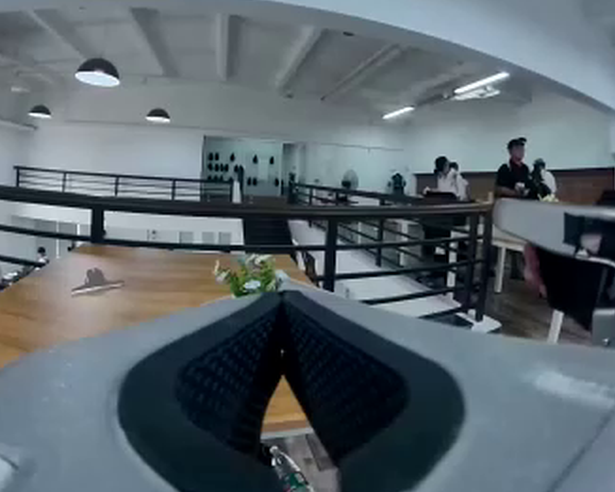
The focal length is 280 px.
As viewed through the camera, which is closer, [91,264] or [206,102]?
[91,264]

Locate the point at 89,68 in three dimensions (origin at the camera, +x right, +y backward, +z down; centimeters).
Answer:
(-242.4, -218.5, -177.1)

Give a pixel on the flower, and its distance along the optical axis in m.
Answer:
(248, 274), 0.725 m

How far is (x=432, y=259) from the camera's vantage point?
3.101m

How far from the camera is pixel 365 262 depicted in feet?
12.509

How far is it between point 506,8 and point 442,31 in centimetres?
102.4

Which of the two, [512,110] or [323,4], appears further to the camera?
[512,110]

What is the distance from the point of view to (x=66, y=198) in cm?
125.3

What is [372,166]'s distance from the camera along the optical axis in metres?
7.579

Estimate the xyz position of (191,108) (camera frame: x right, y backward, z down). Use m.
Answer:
(-2.876, -6.033, -3.246)

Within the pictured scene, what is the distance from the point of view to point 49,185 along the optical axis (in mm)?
5692

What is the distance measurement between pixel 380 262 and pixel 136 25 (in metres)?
5.176

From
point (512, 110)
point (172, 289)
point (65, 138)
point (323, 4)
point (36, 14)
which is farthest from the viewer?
point (65, 138)

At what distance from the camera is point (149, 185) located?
666.4cm

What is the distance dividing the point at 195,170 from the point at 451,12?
660.0 cm

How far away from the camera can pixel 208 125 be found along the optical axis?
20.512 feet

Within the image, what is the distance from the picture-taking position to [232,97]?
20.461ft

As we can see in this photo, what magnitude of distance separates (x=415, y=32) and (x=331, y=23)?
61.3 centimetres
